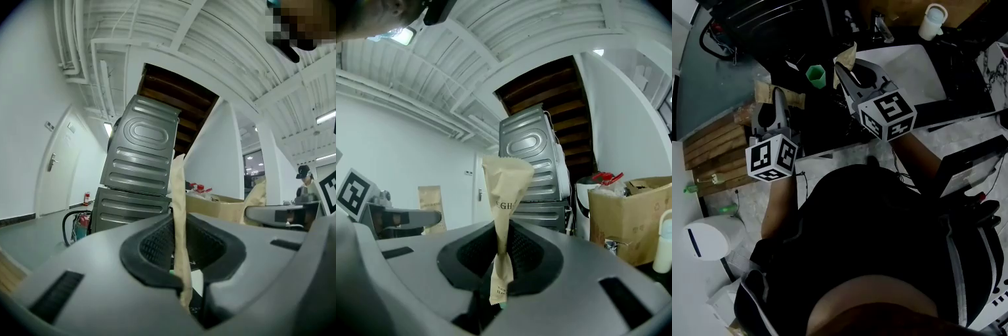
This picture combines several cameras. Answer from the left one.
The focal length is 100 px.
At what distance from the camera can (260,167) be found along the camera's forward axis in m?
3.247

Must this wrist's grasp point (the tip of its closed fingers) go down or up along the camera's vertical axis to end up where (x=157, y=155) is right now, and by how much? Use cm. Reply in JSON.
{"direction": "up", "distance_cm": 14.9}

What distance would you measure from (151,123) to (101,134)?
3.118 m

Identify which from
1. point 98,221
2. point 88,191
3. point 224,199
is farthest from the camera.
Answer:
point 88,191

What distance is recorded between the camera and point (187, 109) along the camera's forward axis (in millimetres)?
1499

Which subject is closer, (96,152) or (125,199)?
(125,199)

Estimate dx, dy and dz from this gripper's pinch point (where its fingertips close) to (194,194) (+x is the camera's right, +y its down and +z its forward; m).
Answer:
(0.205, 0.180, 0.689)

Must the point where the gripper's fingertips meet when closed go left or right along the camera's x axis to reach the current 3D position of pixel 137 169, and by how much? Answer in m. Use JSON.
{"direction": "left", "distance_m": 0.234}

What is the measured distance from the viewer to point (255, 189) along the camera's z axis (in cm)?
14.4

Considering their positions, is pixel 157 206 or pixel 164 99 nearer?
pixel 157 206

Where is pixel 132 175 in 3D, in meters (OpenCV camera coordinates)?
(-0.240, 0.051, 0.667)

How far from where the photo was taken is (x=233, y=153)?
108.0 cm

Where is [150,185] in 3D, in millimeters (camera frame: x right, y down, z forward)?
(-127, 126, 689)

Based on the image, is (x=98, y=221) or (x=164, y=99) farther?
(x=164, y=99)

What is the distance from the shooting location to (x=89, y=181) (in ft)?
8.987

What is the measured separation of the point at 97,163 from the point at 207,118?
3.590 m

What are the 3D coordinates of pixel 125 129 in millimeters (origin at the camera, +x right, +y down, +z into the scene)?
(-322, -286, 701)

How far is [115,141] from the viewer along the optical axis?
26.28 inches

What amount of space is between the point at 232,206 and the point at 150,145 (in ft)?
2.410

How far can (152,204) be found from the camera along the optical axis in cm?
67.0

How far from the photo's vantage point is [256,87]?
984 mm

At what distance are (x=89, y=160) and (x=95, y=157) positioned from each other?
30.9 cm

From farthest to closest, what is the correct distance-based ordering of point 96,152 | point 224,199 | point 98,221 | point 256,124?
point 96,152 → point 256,124 → point 224,199 → point 98,221

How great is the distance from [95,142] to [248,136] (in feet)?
17.051

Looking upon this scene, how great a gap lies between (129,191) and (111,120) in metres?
2.359

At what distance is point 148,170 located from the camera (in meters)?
0.707

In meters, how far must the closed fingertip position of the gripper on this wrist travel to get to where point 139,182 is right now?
0.607
